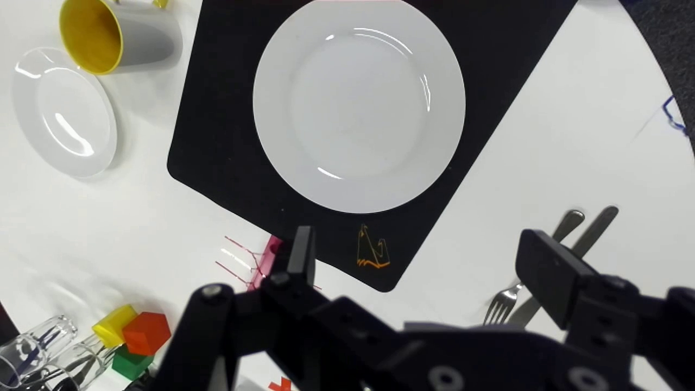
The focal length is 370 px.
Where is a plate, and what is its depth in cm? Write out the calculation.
Location: (358, 102)
Opposite edges: (253, 106), (465, 106)
Size in the image = 465 - 253 = 212 px
Actual size: about 24.1 cm
Distance from the camera = focal length * actual size / size in the image = 370 * 24.1 / 212 = 42.1 cm
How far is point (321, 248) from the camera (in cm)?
51.8
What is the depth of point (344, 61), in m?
0.41
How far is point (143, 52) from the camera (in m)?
0.42
